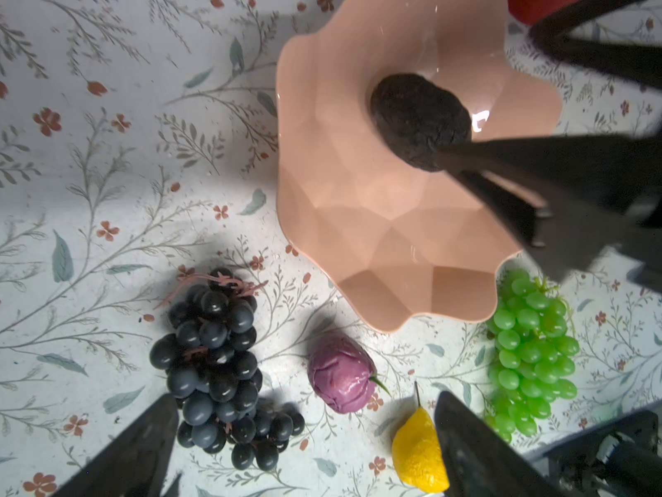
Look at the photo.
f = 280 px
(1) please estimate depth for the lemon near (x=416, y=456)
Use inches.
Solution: It's about 10.1 inches away.
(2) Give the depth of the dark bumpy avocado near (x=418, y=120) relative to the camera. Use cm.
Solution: About 22.2 centimetres from the camera.
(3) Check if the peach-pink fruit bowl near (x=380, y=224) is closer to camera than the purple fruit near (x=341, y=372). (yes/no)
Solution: no
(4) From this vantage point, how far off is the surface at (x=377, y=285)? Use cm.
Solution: I'd say 23.4 centimetres.
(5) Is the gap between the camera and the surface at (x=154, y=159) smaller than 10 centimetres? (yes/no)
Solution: no
